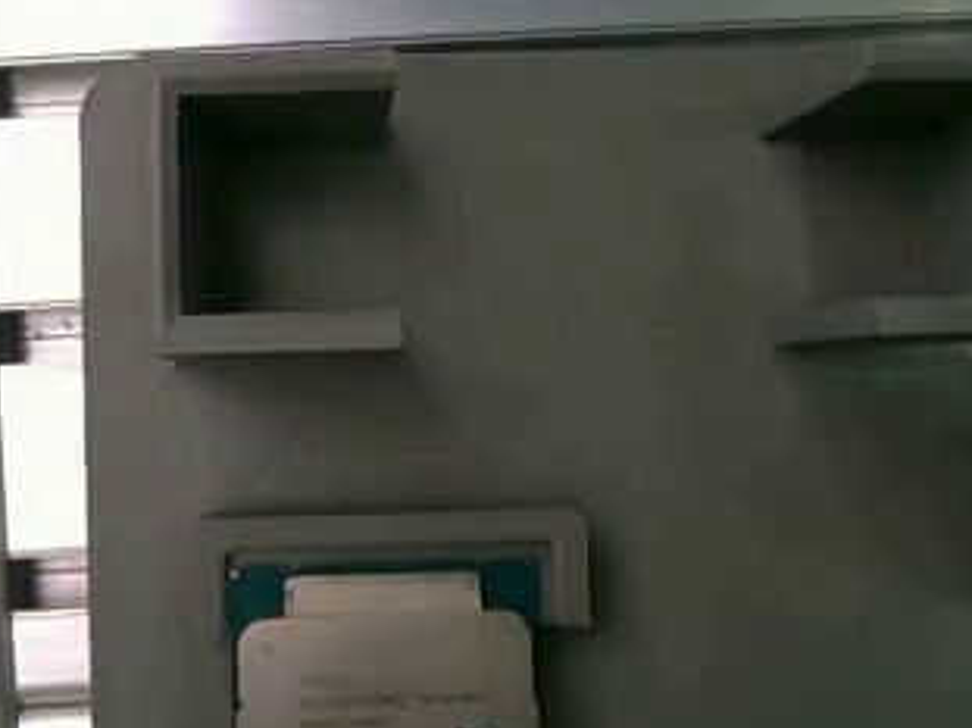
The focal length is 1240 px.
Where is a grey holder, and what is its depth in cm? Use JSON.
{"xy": [957, 173], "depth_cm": 18.8}
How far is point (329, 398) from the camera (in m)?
0.195
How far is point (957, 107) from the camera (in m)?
0.175
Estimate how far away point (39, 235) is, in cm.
20.1
